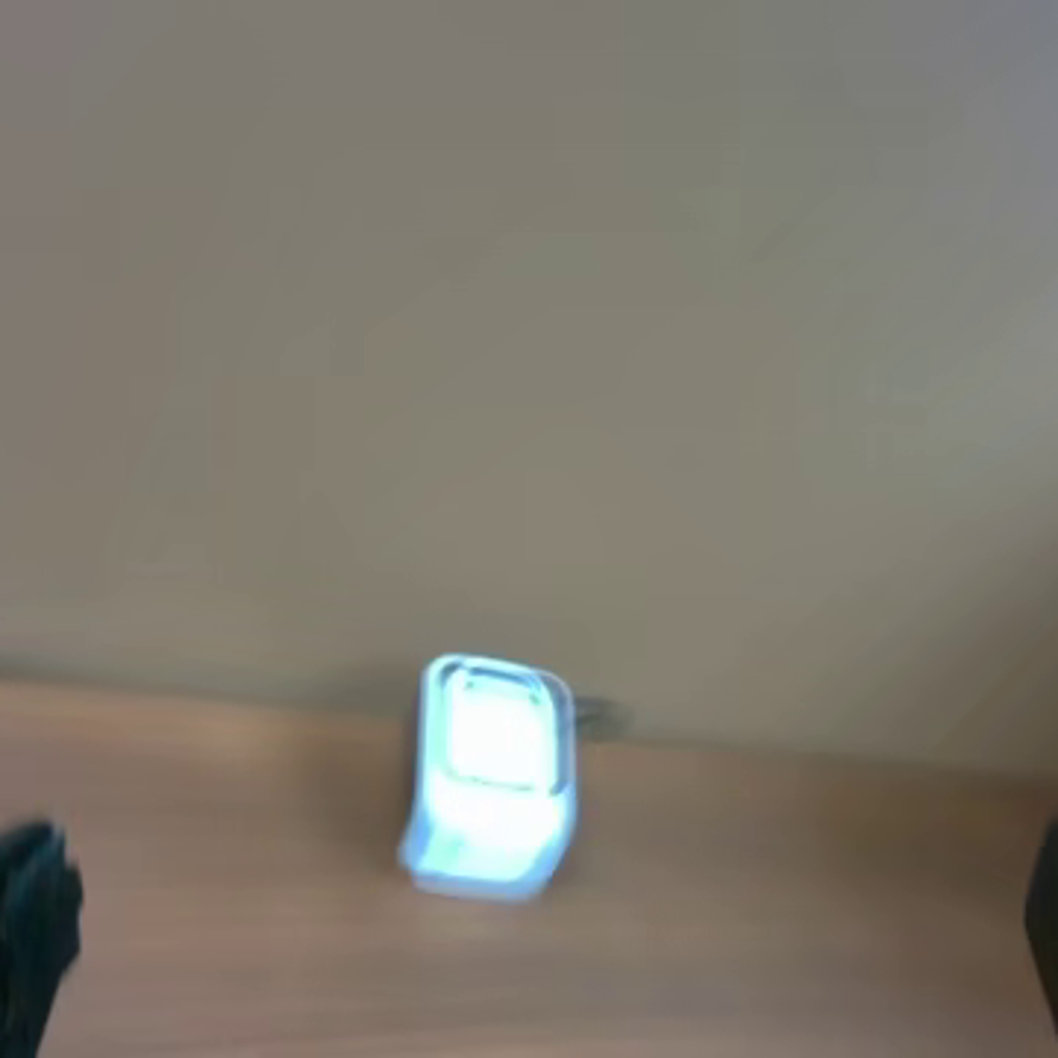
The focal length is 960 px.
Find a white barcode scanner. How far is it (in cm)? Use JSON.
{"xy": [498, 753], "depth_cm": 60.7}
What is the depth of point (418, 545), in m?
0.624
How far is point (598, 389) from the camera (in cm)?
58.4
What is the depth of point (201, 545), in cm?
58.1
